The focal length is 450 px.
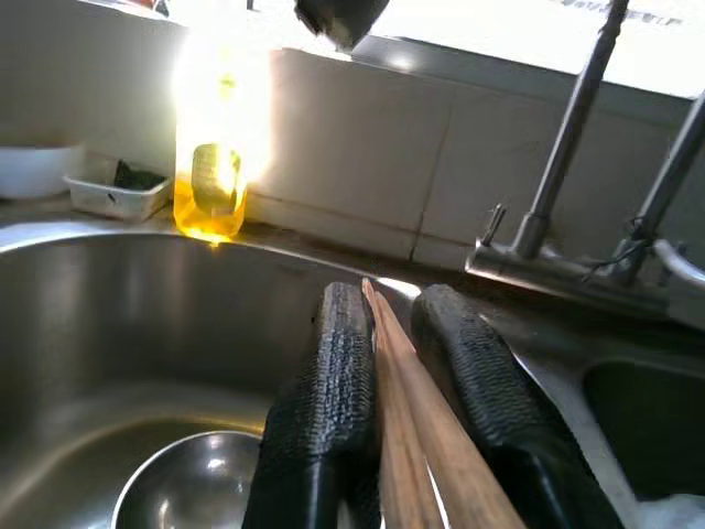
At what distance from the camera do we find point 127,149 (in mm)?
502

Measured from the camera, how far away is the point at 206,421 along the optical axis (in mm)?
461

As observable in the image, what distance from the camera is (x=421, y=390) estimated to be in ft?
0.228

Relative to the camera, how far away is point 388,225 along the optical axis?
19.25 inches

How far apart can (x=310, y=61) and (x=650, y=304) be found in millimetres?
379

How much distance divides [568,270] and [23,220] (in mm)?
479

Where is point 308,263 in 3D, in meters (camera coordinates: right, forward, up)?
(-0.046, 0.454, -0.005)

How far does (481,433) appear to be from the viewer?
0.061 metres

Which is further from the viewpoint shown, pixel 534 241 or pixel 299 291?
pixel 299 291

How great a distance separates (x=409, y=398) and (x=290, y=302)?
401 mm

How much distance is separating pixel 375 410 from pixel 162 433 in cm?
45.3

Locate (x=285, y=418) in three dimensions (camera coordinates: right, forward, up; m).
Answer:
(-0.010, 0.063, -0.022)

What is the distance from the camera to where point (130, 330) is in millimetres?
442

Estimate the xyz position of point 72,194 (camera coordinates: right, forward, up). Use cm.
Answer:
(-27.9, 43.9, 6.4)

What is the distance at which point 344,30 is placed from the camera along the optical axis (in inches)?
8.48

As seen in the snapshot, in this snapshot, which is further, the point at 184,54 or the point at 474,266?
the point at 184,54

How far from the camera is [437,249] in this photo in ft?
1.609

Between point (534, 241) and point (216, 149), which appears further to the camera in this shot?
point (216, 149)

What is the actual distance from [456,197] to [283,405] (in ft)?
1.401

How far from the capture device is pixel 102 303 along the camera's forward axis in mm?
418

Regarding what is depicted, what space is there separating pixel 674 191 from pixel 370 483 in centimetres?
37.5
